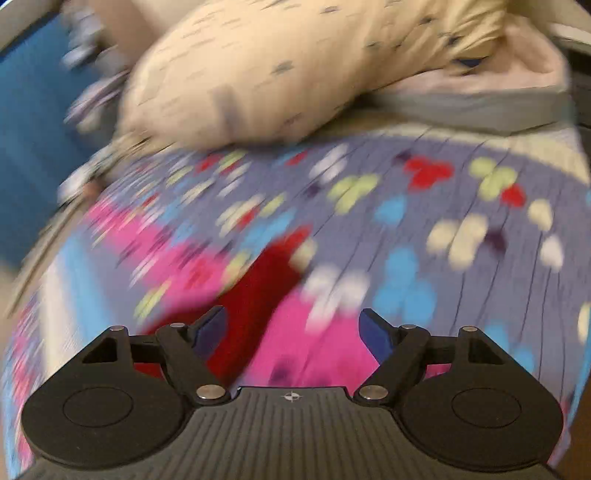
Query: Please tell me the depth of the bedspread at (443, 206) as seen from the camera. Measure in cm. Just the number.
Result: 29.7
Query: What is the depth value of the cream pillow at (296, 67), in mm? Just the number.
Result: 376
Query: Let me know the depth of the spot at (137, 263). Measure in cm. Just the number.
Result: 55.4
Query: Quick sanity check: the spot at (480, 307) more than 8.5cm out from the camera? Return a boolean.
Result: True
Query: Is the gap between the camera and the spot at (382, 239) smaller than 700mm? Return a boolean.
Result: True
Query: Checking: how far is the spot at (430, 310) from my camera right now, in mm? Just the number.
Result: 234
